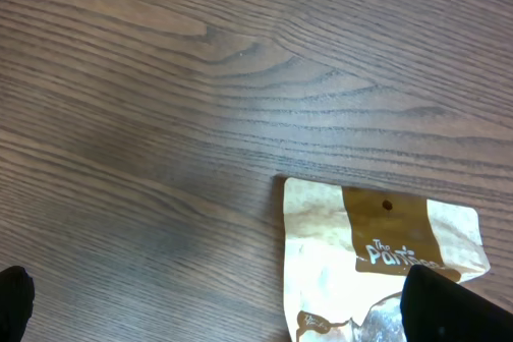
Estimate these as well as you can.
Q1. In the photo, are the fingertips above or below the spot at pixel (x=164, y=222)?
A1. below

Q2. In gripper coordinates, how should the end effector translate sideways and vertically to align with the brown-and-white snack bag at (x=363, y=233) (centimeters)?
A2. right by 11.4 cm, down by 7.6 cm

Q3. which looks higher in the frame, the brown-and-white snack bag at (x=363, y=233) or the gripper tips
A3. the brown-and-white snack bag at (x=363, y=233)

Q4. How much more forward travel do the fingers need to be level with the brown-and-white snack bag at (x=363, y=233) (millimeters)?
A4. approx. 125 mm

